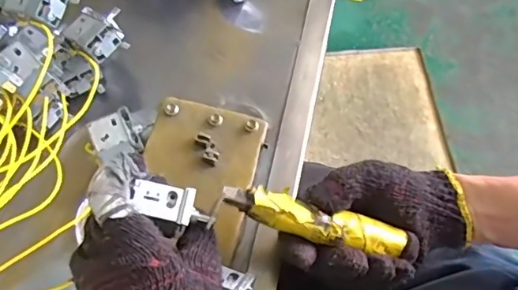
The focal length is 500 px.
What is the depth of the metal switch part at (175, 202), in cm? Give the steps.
Opposite edges: (131, 204), (210, 217)
Actual size across the line of sight ≈ 5.2 cm
Size in pixels = √((210 − 131)² + (217 − 204)²) = 80 px
Distance from the camera = focal length × actual size ÷ size in pixels = 500 × 5.2 ÷ 80 = 32.5 cm
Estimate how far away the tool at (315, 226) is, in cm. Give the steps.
Opposite edges: (222, 195), (405, 248)
Actual size across the line of sight ≈ 13.3 cm
Size in pixels = √((405 − 222)² + (248 − 195)²) = 191 px
Distance from the camera = focal length × actual size ÷ size in pixels = 500 × 13.3 ÷ 191 = 34.8 cm
